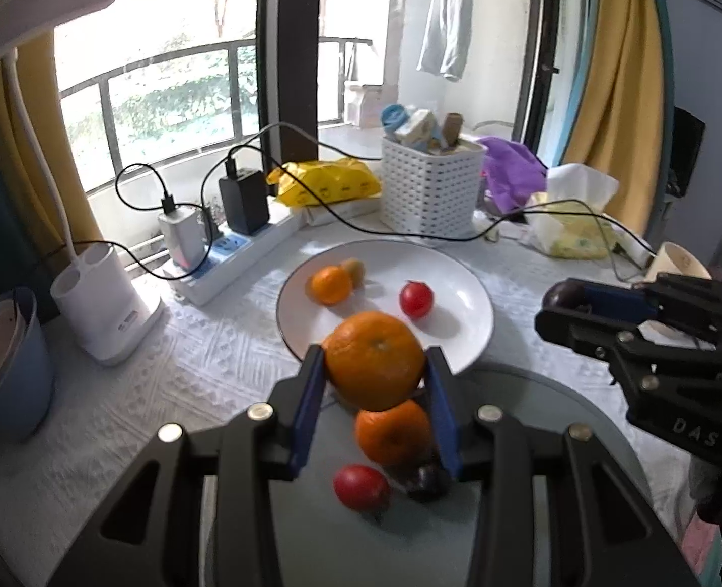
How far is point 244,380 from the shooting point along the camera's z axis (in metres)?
0.224

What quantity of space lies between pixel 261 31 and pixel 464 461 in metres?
0.486

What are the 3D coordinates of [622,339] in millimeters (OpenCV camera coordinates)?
(105, 20, 91)

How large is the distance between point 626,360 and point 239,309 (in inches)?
11.58

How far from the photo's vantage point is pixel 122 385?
201 mm

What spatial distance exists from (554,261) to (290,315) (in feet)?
1.051

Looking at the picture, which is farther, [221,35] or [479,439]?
[221,35]

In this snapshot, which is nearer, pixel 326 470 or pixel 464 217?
pixel 326 470

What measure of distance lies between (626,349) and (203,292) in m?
0.322

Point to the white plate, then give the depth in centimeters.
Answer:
(455, 274), 28.2 centimeters

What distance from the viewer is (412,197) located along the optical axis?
1.074ft

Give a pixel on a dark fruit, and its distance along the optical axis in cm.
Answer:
(428, 481), 14.7 cm

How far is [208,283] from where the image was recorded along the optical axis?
11.03 inches

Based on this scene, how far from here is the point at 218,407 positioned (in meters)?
0.203

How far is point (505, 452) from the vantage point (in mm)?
62

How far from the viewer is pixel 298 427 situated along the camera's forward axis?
0.077 meters

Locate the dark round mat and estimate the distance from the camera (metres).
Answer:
(550, 396), 0.204 metres

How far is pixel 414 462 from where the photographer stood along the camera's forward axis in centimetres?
16.2

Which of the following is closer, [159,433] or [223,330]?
[159,433]

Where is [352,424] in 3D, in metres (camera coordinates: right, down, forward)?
(-0.007, 0.090, 0.199)
